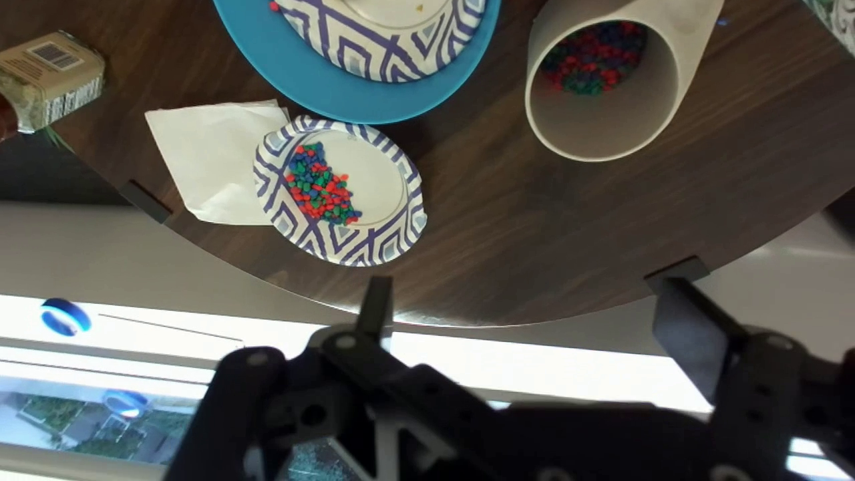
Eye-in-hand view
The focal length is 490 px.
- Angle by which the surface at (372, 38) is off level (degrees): 14 degrees
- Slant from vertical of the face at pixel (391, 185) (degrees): 82 degrees
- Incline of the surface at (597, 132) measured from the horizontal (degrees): 89 degrees
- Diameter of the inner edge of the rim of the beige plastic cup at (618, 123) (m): 0.08m
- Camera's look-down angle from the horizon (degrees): 50 degrees
